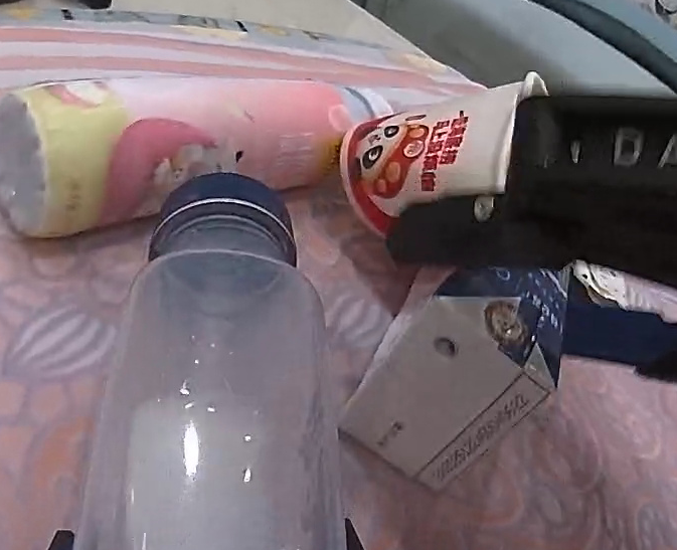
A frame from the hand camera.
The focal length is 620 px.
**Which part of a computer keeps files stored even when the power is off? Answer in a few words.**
The hard drive or SSD

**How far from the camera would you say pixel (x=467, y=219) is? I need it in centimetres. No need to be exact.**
Around 14 cm

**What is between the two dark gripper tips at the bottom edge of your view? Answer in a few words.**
A clear bottle

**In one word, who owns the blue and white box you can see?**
Unknown

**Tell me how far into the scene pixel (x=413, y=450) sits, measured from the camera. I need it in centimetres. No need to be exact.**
Around 16 cm

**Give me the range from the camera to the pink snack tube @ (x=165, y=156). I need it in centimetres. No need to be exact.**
Around 18 cm

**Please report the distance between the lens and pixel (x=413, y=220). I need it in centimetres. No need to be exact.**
Around 16 cm

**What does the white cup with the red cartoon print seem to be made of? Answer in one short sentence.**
It seems to be made of paper.

